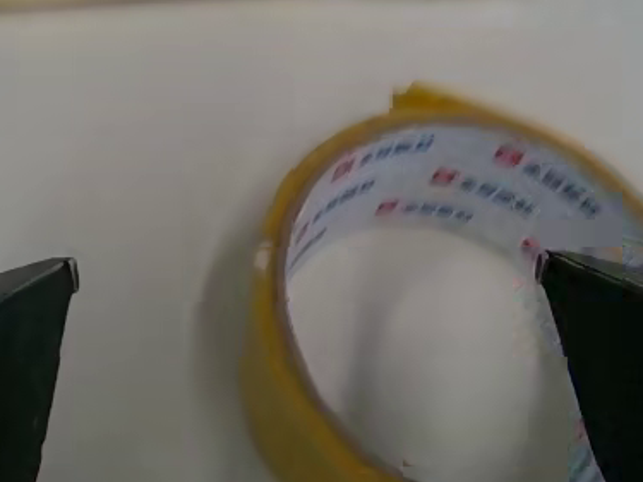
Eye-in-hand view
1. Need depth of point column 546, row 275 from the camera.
Around 0.105 m
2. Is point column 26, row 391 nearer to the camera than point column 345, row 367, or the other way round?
Point column 26, row 391
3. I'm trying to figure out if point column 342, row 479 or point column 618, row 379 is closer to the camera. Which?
Point column 618, row 379
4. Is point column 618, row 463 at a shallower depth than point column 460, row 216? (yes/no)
Yes
